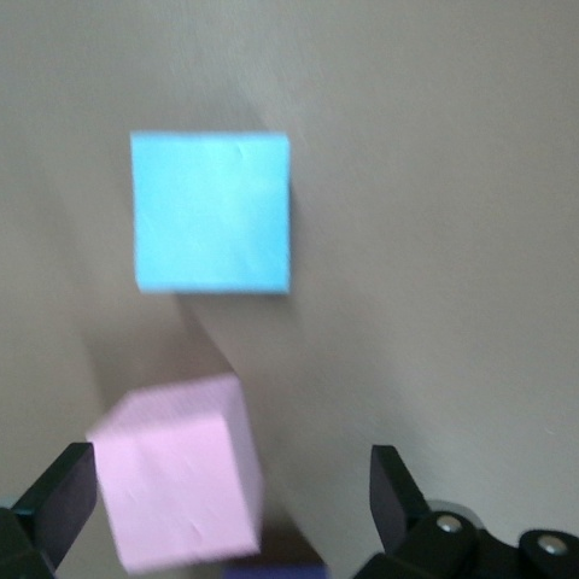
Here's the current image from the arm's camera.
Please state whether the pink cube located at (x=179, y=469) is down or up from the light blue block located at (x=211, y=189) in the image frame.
down
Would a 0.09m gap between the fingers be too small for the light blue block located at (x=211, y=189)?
no
